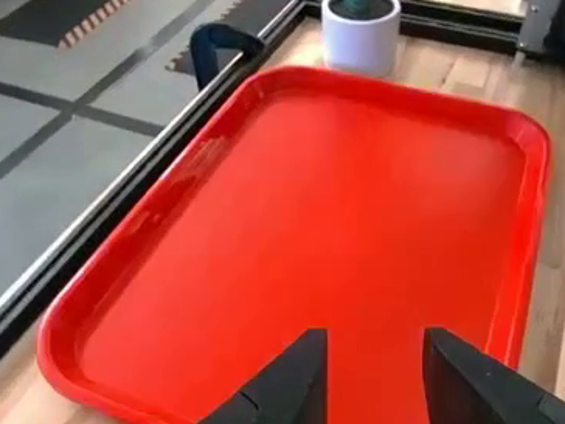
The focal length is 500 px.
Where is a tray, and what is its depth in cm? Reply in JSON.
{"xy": [317, 246], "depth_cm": 46.2}
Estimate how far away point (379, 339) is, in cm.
40.1
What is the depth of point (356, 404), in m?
0.366
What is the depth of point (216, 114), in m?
0.584
